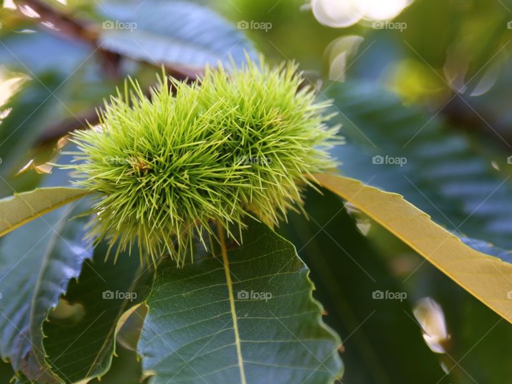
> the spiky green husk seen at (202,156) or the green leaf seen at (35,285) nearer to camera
spiky green husk
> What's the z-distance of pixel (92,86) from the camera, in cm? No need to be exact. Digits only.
37
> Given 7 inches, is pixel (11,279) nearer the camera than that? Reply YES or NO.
NO
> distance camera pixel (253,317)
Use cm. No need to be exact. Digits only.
22
